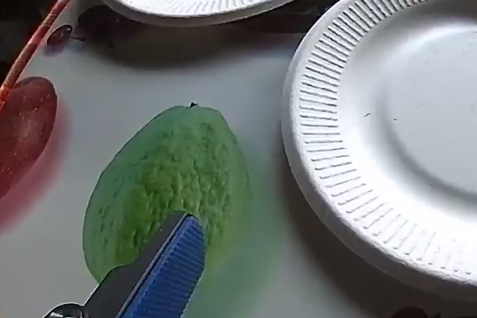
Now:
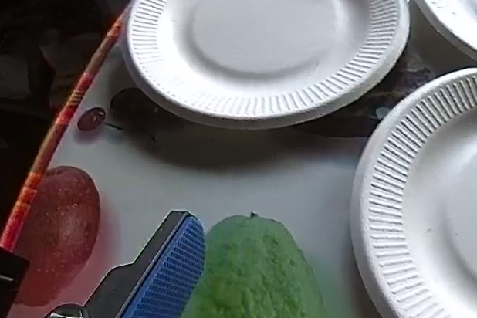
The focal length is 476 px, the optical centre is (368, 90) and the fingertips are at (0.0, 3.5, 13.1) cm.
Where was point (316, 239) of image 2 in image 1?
[250, 124]
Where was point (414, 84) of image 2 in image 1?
out of view
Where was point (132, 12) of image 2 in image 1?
out of view
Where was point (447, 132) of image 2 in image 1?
[392, 24]
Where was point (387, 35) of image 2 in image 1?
out of view
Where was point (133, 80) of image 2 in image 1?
out of view
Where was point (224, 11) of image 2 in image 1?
out of view
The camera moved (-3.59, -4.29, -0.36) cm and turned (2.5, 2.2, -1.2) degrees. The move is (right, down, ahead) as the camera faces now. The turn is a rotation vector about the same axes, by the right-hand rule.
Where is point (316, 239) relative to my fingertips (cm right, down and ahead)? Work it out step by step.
In image 1: (250, 124)
Lens distortion: small
Corrected for the turn = (250, 124) rotated by (-2.5, -2.2, 1.2) degrees = (229, 143)
Shift in y = 143 − 239 = -96 px
Pixels from centre = 143 − 90 = 53 px
Depth = (focal length × move down − pixels from centre × move ahead) / shift = (476 × (-4.29) − 53 × (-0.36)) / (-96) = (-2042.04 − (-19.08)) / (-96) = -2022.96 / (-96) = 21.1 cm
Right of the camera ≈ -2.4 cm
Down from the camera ≈ 6.9 cm
From the fingertips = (right, down, depth) − fingertips = (-2.4, 6.9, 21.1) − (0.0, 3.5, 13.1) = (-2.4, 3.4, 8.0) cm
Between the fingers? no
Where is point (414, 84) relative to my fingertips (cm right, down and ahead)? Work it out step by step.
In image 1: out of view, so can't triangulate
Depth ≈ 26.4 cm
Right of the camera = (x − centre x) × depth / focal length = (414 − 368) × 26.4 / 476 = 2.6 cm
Down from the camera = (y − centre y) × depth / focal length = (84 − 90) × 26.4 / 476 = -0.3 cm
From the fingertips = (right, down, depth) − fingertips = (2.6, -0.3, 26.4) − (0.0, 3.5, 13.1) = (2.6, -3.8, 13.3) cm
Between the fingers? no
